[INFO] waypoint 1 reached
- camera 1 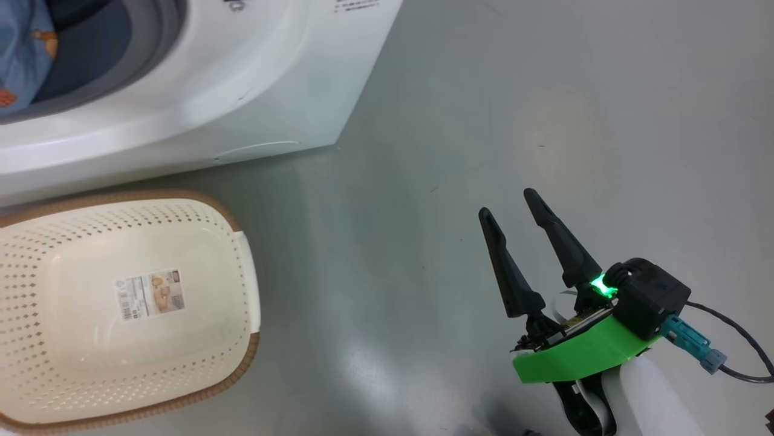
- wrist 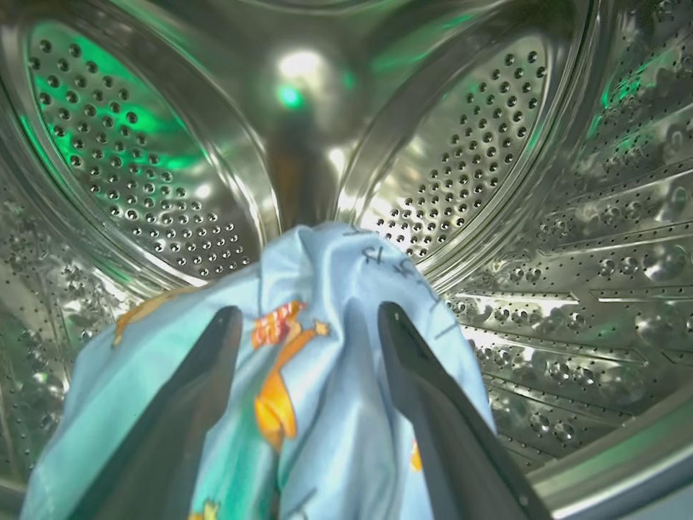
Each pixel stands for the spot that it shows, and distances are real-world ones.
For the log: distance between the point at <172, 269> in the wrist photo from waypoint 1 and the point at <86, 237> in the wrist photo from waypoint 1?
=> roughly 3.3 inches
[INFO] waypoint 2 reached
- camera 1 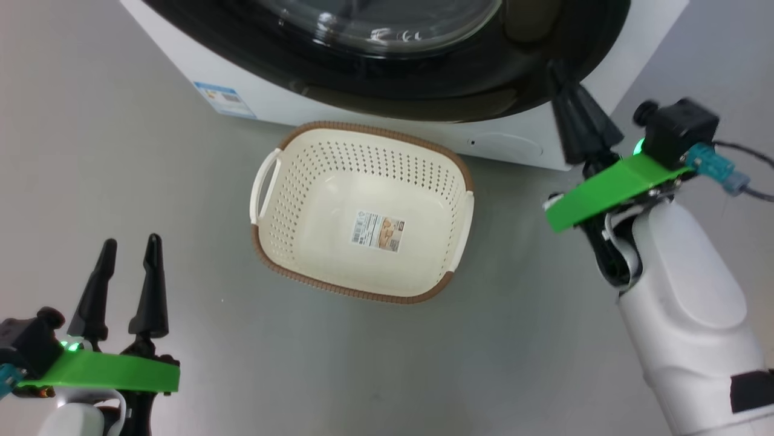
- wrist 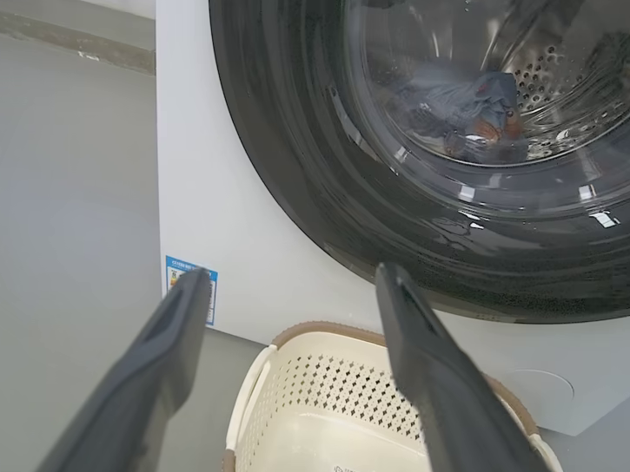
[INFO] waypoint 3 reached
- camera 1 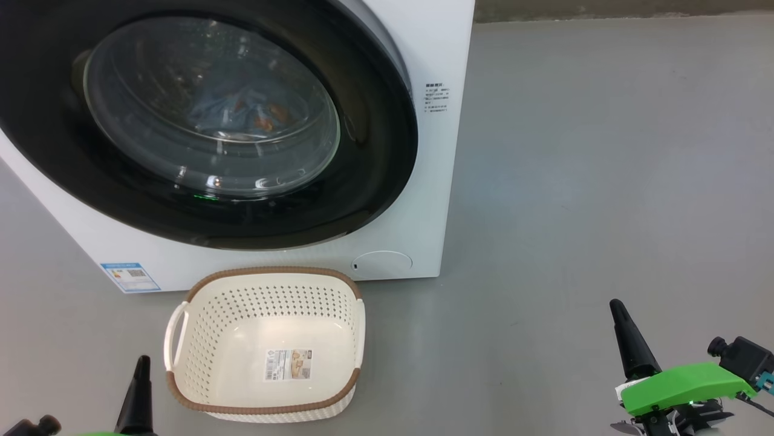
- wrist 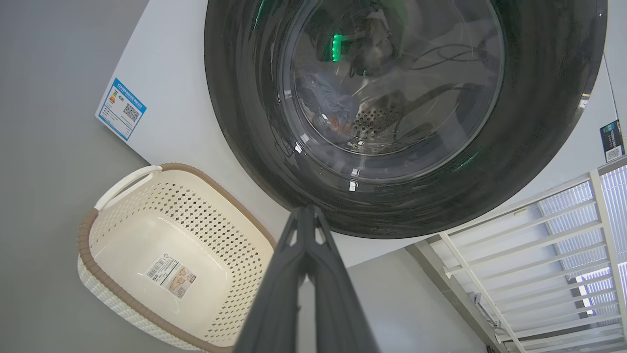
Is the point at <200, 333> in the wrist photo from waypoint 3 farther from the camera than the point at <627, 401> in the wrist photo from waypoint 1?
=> yes
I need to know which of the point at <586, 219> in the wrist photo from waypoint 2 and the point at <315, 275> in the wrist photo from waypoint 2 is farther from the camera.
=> the point at <315, 275> in the wrist photo from waypoint 2
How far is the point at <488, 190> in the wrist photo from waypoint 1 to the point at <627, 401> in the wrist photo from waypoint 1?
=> roughly 8.0 inches
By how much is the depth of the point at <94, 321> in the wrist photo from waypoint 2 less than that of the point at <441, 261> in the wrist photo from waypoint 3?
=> 23.1 inches
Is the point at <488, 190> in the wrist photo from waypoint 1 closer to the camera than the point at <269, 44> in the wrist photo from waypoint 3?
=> no
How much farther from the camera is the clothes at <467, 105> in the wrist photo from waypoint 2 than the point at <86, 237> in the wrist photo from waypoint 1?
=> 3.4 inches
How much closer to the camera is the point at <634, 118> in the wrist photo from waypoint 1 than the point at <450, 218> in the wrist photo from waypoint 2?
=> 4.0 inches
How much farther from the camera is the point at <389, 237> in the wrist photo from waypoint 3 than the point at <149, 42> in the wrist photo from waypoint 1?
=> 5.3 inches
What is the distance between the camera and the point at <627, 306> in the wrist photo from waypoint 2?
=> roughly 13.6 inches
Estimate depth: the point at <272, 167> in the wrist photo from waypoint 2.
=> roughly 13.2 inches
